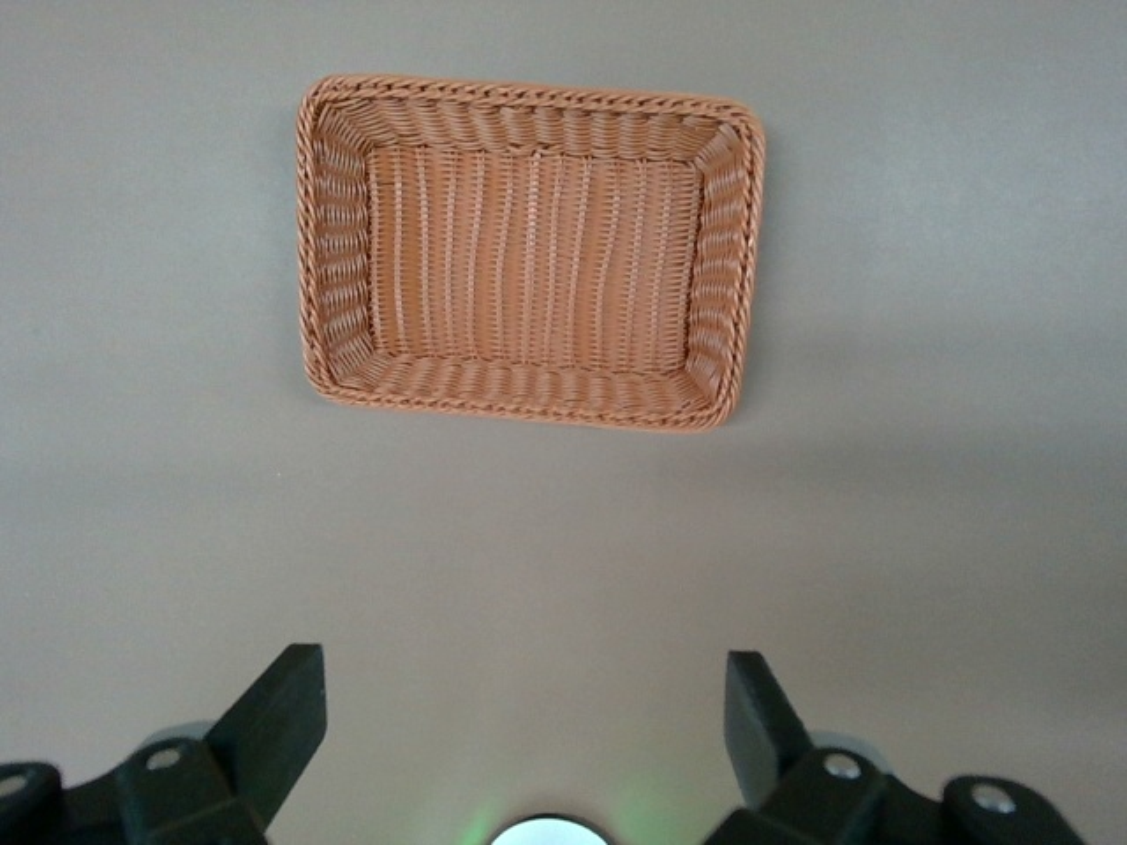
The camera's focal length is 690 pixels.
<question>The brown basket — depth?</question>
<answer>around 22.4 inches</answer>
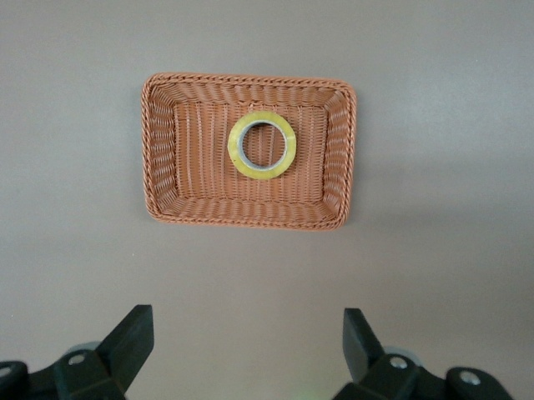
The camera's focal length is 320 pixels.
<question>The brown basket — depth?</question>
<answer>around 22.6 inches</answer>
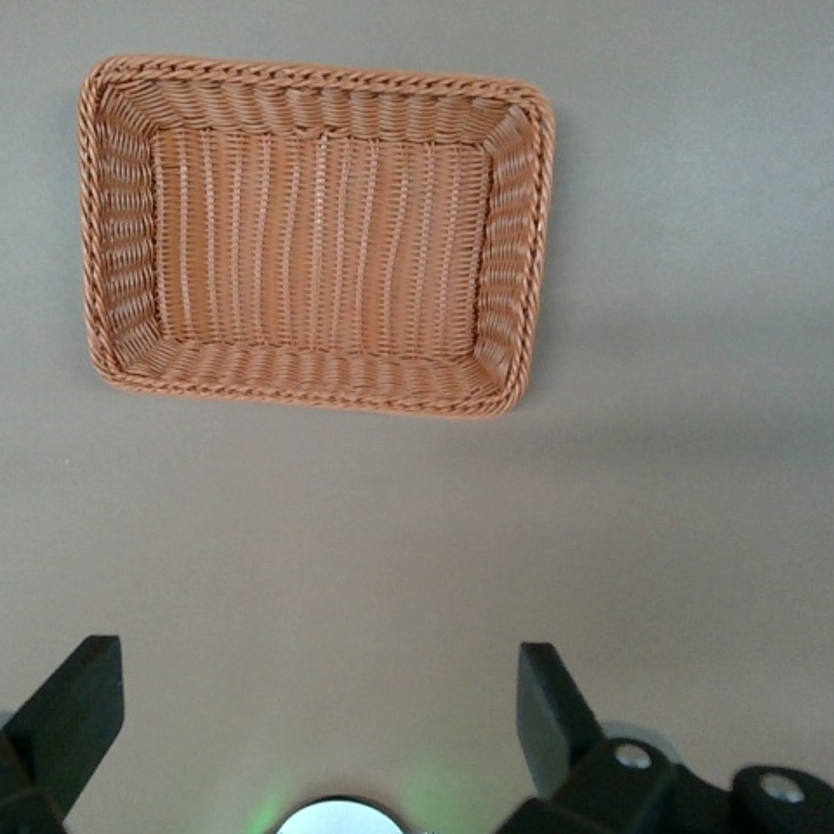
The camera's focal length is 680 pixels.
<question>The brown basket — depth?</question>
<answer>around 21.9 inches</answer>
